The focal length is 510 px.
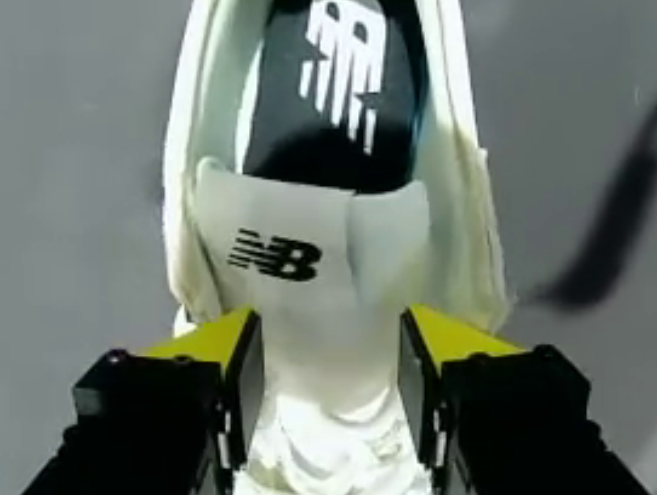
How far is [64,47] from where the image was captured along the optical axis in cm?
20.6

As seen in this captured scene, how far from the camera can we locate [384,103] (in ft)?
0.540

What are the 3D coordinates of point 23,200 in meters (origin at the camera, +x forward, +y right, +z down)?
(0.219, -0.148, -0.016)

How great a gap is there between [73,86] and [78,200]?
0.174 feet

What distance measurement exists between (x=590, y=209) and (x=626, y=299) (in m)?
0.052

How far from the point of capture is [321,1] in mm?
157

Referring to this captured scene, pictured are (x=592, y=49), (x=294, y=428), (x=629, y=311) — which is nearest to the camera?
(x=294, y=428)

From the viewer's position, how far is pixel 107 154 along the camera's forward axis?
0.214 meters

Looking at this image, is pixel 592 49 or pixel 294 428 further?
pixel 592 49

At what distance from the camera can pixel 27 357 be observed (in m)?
0.233

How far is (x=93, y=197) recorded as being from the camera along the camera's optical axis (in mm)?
218

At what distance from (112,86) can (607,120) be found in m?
0.228

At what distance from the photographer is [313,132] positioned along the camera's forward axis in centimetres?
17.1

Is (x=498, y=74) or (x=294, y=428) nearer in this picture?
(x=294, y=428)

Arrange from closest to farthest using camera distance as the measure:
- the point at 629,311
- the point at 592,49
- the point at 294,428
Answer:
the point at 294,428 → the point at 592,49 → the point at 629,311

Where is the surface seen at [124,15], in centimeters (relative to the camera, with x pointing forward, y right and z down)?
(20.3, -9.4, -10.1)

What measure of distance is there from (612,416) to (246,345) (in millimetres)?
218

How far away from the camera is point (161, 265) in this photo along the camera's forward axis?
22.3 centimetres

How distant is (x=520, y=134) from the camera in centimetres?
20.9

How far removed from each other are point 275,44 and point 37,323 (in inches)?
7.17

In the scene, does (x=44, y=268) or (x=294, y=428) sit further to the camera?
(x=44, y=268)

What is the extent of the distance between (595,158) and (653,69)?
0.185 ft

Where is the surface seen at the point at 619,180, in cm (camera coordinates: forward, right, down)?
(21.2, 13.6, -2.5)
